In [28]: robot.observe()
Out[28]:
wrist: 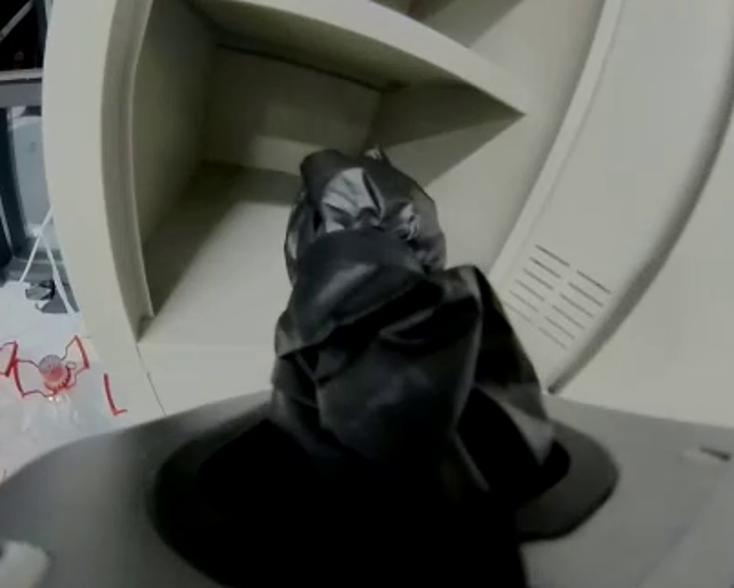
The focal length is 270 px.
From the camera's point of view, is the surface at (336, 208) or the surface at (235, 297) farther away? The surface at (235, 297)
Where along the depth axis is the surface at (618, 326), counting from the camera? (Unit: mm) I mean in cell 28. 150 millimetres
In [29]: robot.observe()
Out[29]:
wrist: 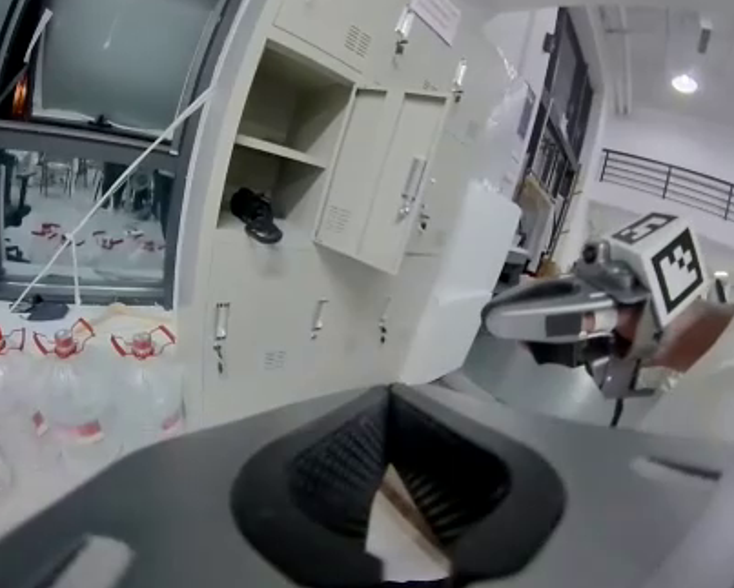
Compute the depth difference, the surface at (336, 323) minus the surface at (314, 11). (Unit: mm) 480 millimetres
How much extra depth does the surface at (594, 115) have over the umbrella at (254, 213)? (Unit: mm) 3121 millimetres
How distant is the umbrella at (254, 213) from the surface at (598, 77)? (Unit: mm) 6709 millimetres
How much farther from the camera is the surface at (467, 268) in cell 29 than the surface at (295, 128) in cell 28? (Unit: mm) 802 millimetres
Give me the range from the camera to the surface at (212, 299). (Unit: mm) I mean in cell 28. 189 millimetres
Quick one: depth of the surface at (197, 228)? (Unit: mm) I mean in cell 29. 547 millimetres
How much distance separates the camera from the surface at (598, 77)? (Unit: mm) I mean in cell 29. 3296 millimetres
